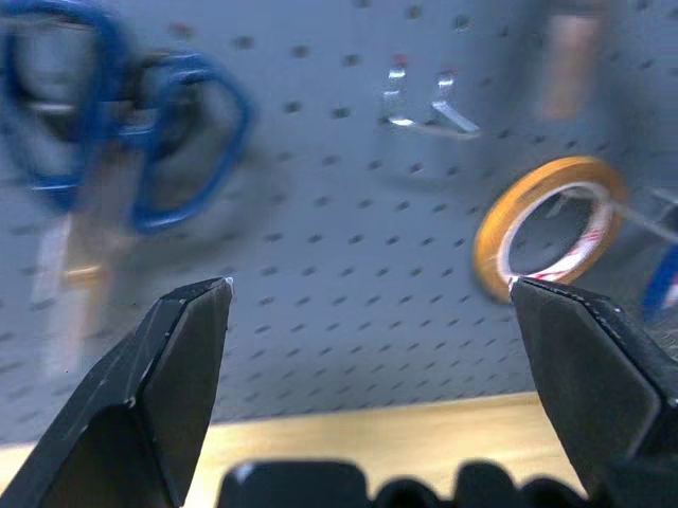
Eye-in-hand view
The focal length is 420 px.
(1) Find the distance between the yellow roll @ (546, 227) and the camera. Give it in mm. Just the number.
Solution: 277
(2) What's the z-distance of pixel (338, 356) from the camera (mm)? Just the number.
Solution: 307
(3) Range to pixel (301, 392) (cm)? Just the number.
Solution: 32.2
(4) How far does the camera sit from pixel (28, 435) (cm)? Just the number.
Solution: 28.2
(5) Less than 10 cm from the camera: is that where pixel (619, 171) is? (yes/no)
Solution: No
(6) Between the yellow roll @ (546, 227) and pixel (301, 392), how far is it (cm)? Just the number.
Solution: 21.3
